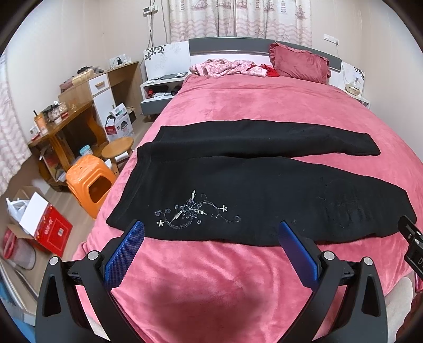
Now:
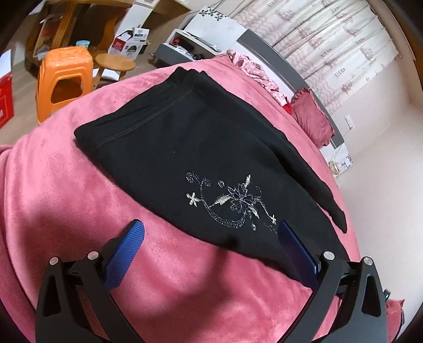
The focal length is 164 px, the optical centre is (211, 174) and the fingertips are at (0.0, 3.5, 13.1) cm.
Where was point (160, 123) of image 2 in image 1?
[139, 194]
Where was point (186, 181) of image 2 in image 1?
[156, 216]
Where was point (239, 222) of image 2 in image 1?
[188, 223]
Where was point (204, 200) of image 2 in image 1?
[167, 220]
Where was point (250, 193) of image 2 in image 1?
[196, 202]
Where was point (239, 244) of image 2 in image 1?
[191, 236]
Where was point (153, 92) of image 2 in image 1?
[132, 177]
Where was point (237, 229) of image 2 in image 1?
[187, 228]
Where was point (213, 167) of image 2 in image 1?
[171, 199]
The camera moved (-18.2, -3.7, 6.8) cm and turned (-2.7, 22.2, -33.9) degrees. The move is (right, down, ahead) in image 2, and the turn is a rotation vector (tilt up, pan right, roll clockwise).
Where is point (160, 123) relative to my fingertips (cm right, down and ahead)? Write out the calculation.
Same point in image 1: (139, 194)
Lens distortion: too large to triangulate
Depth by eye ≈ 14.8 cm
Right of the camera ≈ -5.0 cm
Down from the camera ≈ -5.0 cm
From the fingertips = (right, down, depth) − fingertips = (-5.0, -5.0, 14.8) − (0.0, 3.5, 13.1) = (-5.0, -8.5, 1.7) cm
Between the fingers? no
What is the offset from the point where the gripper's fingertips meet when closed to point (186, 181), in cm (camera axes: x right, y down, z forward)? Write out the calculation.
Same point in image 1: (156, 216)
Lens distortion: too large to triangulate
Depth by eye ≈ 13.6 cm
Right of the camera = (x − centre x) × depth ÷ focal length = (186 − 211) × 13.6 ÷ 164 = -2.1 cm
Down from the camera = (y − centre y) × depth ÷ focal length = (181 − 174) × 13.6 ÷ 164 = 0.6 cm
From the fingertips = (right, down, depth) − fingertips = (-2.1, 0.6, 13.6) − (0.0, 3.5, 13.1) = (-2.1, -2.9, 0.5) cm
Between the fingers? no
